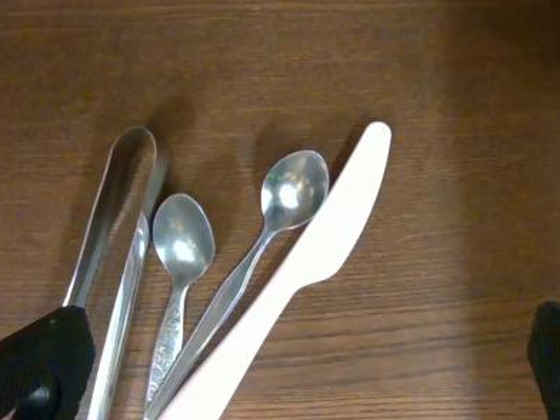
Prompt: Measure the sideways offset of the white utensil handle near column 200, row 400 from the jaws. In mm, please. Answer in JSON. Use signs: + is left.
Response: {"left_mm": 49}

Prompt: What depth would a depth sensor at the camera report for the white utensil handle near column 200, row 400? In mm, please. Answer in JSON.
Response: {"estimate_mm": 203}

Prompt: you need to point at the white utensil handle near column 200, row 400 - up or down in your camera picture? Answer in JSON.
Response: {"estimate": "down"}

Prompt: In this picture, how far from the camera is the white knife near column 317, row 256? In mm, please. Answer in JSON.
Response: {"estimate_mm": 208}

